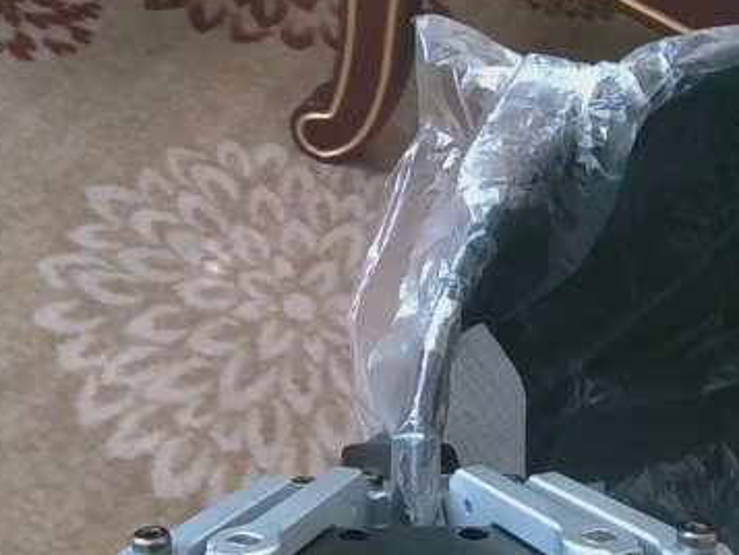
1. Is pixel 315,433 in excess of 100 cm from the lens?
No
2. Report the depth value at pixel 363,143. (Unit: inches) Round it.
The camera is 34 in from pixel 363,143.
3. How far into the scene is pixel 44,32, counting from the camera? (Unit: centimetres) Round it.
Somewhere near 89 cm.
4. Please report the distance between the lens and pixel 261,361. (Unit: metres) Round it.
I'd say 0.72 m.
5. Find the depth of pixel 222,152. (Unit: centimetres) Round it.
I'd say 86 cm.
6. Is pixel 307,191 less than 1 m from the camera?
Yes
